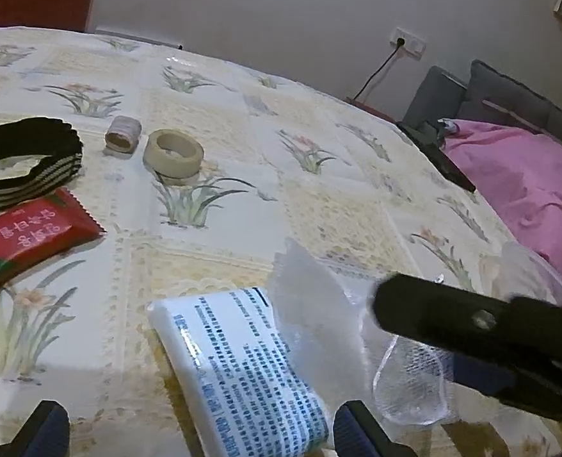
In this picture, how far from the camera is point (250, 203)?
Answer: Roughly 25.2 centimetres.
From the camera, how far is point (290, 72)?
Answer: Roughly 175.1 centimetres.
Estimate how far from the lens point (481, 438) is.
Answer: Roughly 18.8 centimetres.
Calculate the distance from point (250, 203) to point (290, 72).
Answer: Roughly 166.1 centimetres.
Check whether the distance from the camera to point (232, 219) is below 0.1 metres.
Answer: No.
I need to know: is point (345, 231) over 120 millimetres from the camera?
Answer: Yes.
